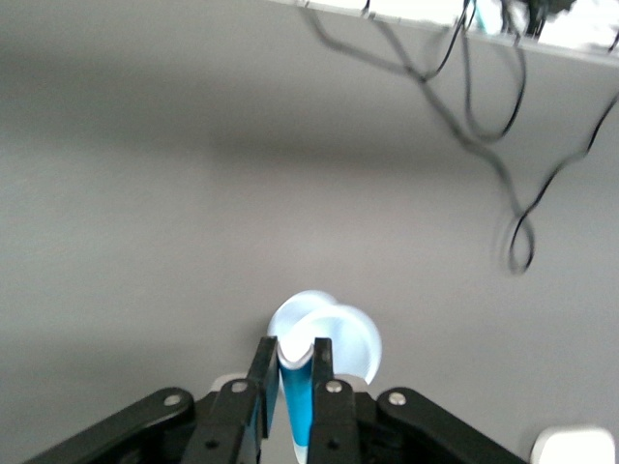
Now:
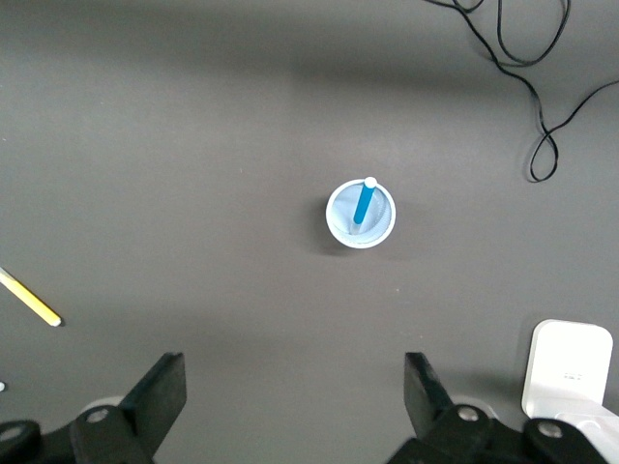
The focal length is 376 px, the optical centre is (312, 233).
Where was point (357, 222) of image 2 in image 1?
hidden
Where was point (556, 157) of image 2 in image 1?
[532, 243]
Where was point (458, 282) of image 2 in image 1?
[445, 407]
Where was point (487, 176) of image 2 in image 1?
[464, 270]
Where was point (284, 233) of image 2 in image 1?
[212, 374]
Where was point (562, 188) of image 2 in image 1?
[542, 277]
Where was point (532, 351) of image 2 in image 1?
out of view
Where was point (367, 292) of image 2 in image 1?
hidden
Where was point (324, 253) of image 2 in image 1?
hidden
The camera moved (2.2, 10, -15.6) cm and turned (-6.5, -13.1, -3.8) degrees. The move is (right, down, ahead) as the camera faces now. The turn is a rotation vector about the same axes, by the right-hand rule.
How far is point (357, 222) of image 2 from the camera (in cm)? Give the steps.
Same point in image 1: hidden, so can't triangulate
Estimated depth: about 54.7 cm
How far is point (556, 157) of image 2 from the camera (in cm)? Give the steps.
Same point in image 1: (532, 243)
Lens distortion: small
Without the rotation = (532, 243) rotated by (6.5, 13.1, 3.8) degrees = (668, 219)
Parallax in x = 668 - 556 = 112 px
Pixels from centre = 668 - 312 = 356 px
Depth = (focal length * move right - pixels from centre * move ahead) / parallax = (376 * 2.2 - 356 * (-15.6)) / 112 = (827.2 - (-5553.6)) / 112 = 6380.8 / 112 = 57.0 cm
